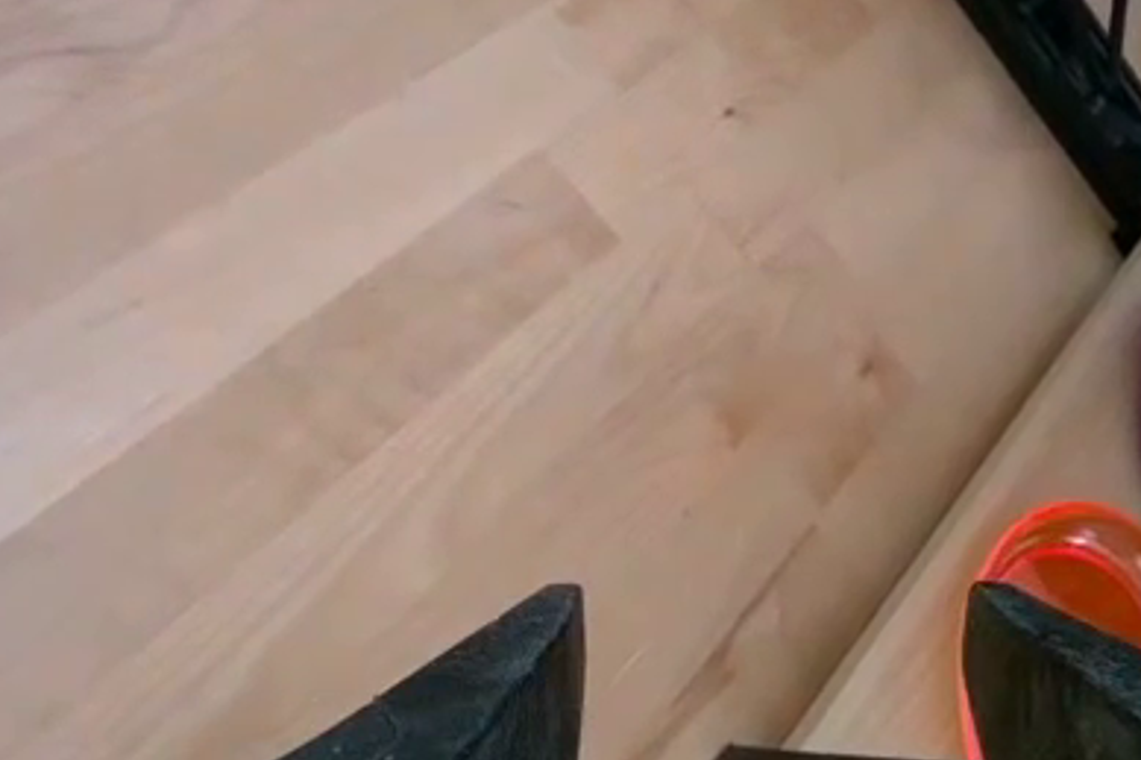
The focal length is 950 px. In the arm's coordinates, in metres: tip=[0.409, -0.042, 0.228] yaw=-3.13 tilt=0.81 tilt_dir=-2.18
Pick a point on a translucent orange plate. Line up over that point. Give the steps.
Translucent orange plate: pixel (1075, 553)
Spot straight below the gripper: (349, 713)
Offset right in the image ≈ 0.277 m
Offset up in the image ≈ 0.068 m
Image right, in the arm's axes = (cos(yaw), sin(yaw)) = (cos(-3.13), sin(-3.13)) = (-1.000, -0.012)
Image up, in the arm's axes = (-sin(yaw), cos(yaw)) = (0.012, -1.000)
Move = offset right × image right + offset up × image up = 0.277 × (-1.000, -0.012) + 0.068 × (0.012, -1.000) = (-0.276, -0.071) m
New position = tip + move = (0.409, -0.042) + (-0.276, -0.071) = (0.133, -0.113) m
Length of the move = √((-0.276)² + (-0.071)²) = 0.285 m
Lined up before the move (within 0.02 m)? 0.285 ≥ 0.02, so no
